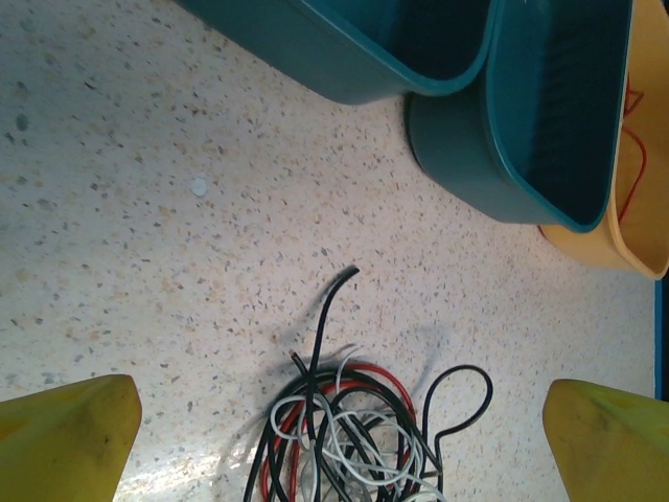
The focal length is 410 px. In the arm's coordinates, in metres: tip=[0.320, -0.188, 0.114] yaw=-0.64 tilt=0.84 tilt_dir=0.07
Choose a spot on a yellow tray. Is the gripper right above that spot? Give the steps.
Yellow tray: at (646, 246)
Where the gripper would land: (186, 337)
Offset right in the image ≈ 0.427 m
Offset up in the image ≈ 0.050 m
Image right, in the arm's axes = (cos(yaw), sin(yaw)) = (cos(-0.64), sin(-0.64)) = (0.802, -0.597)
Image up, in the arm's axes = (-sin(yaw), cos(yaw)) = (0.597, 0.802)
Move = offset right × image right + offset up × image up = 0.427 × (0.802, -0.597) + 0.050 × (0.597, 0.802) = (0.372, -0.215) m
Target = tip + move = (0.320, -0.188) + (0.372, -0.215) = (0.692, -0.403) m
Distance to move = √(0.372² + (-0.215)²) = 0.430 m
Lined up (within 0.02 m)? 0.430 ≥ 0.02, so no
